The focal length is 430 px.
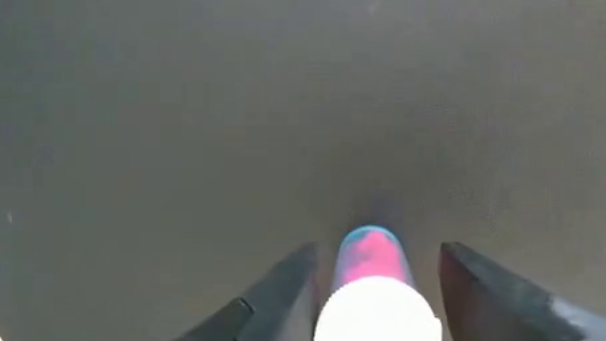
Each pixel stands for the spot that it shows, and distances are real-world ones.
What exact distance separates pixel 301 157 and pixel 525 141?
7.0 centimetres

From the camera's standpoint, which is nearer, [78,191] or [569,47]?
[569,47]

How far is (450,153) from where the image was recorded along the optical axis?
13.0 cm

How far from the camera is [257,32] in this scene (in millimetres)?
142

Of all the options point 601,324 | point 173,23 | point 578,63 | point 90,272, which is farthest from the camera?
point 90,272

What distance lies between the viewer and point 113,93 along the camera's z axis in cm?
15.8

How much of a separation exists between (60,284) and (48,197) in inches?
1.36

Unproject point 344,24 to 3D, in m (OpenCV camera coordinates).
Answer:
(0.013, -0.044, 0.134)

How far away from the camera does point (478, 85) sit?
0.411 ft

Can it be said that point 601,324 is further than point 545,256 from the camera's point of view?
No

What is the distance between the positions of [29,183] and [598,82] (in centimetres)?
19.7

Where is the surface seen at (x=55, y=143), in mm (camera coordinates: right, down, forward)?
(-89, -9, 167)

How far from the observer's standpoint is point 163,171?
157 millimetres

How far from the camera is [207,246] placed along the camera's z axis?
0.514ft

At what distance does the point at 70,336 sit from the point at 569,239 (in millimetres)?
188

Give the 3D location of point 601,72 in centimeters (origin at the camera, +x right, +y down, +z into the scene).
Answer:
(8.5, -2.8, 11.6)

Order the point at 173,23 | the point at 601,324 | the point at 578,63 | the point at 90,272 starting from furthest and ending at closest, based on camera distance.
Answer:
the point at 90,272 > the point at 173,23 > the point at 578,63 > the point at 601,324

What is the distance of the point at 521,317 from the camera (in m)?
0.06

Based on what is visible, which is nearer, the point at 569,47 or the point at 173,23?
the point at 569,47

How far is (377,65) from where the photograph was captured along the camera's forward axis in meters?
0.13

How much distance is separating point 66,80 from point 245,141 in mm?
69

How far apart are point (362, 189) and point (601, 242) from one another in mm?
75

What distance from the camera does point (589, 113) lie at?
0.12m
